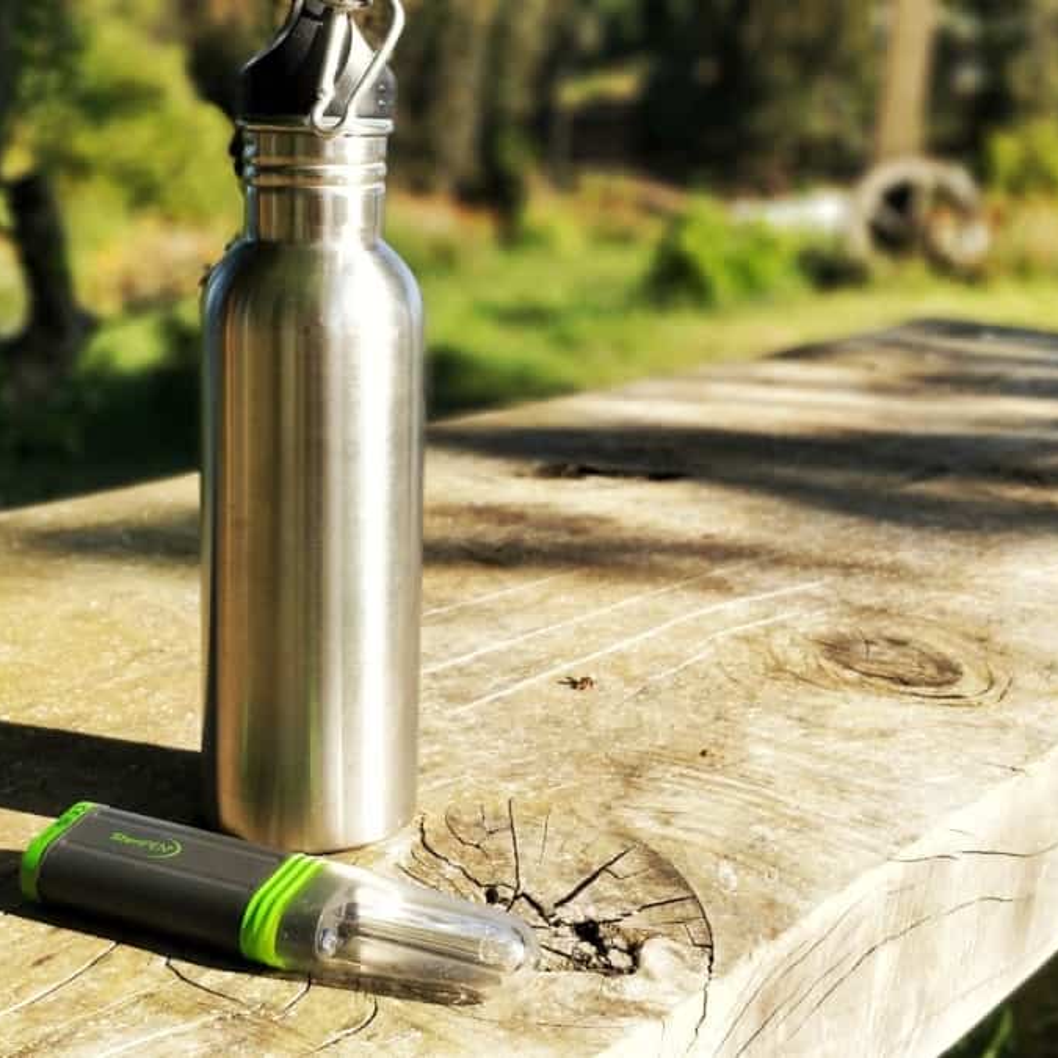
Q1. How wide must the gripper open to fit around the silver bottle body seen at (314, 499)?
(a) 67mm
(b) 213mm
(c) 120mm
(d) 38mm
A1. a

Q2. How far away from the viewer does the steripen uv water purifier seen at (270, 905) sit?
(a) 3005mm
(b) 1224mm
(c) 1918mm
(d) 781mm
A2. d

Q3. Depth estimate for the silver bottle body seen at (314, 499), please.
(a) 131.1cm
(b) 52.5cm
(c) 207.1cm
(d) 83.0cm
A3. d

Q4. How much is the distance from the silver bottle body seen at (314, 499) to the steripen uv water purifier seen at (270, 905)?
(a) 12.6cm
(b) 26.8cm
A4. a

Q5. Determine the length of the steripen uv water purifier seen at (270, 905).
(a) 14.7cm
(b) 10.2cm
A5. a

